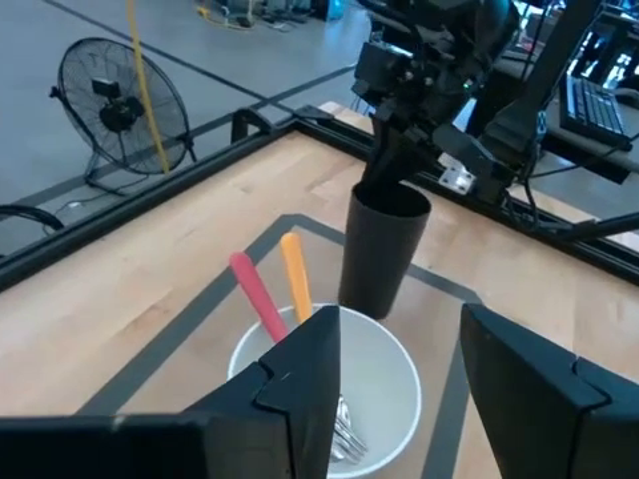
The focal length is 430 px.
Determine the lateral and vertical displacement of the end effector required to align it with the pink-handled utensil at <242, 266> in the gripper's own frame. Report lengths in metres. Left: 0.105 m / down: 0.083 m.
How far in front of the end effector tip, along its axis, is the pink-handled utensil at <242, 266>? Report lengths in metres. ~0.229 m.
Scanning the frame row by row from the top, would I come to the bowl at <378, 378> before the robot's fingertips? No.
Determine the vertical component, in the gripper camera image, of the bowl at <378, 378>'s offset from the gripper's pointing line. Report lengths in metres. Down: 0.188 m.
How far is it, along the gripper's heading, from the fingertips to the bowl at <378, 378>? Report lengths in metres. ~0.223 m.
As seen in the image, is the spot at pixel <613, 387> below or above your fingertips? Below.
